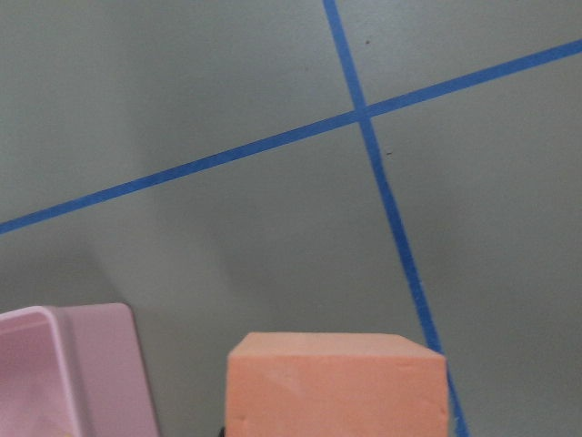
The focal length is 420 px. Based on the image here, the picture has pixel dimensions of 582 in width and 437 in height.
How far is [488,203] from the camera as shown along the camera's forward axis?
0.33 meters

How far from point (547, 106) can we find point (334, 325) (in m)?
0.24

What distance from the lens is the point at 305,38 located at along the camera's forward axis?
362 millimetres

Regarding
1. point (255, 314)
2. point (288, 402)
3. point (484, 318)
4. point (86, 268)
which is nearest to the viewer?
point (288, 402)

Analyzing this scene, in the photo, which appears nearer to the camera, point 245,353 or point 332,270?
point 245,353

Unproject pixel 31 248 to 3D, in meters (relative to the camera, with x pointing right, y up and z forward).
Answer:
(-0.248, -0.030, 0.399)

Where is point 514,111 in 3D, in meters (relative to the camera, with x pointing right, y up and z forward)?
(0.175, 0.083, 0.329)

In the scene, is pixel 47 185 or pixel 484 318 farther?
pixel 47 185

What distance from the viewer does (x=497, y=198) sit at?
327mm

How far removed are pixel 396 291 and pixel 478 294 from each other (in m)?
0.06

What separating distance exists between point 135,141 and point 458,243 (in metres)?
0.29

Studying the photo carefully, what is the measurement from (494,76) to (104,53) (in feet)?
1.14

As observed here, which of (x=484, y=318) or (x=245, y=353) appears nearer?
(x=245, y=353)

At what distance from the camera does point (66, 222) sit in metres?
0.39

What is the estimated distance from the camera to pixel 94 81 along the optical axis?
397mm

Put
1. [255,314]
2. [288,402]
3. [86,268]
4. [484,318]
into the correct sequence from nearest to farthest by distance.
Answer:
[288,402] → [484,318] → [255,314] → [86,268]

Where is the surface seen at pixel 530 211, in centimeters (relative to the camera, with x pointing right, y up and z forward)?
(18.4, 0.4, 32.3)

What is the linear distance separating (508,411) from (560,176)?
0.604 feet

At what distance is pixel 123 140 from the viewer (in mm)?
388

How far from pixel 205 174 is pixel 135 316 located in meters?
0.14

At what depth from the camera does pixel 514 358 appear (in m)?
0.32

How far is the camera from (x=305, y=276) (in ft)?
1.15

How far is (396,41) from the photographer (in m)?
0.35
